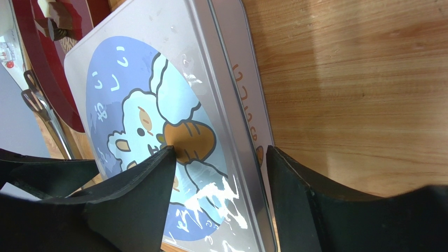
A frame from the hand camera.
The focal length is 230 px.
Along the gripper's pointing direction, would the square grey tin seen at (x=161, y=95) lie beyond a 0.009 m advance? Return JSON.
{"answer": true}
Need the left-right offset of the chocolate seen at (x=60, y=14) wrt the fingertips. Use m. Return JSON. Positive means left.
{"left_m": 0.222}
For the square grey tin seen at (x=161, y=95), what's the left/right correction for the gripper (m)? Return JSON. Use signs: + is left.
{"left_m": 0.037}
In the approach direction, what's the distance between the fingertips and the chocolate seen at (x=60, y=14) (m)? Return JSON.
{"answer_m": 0.230}
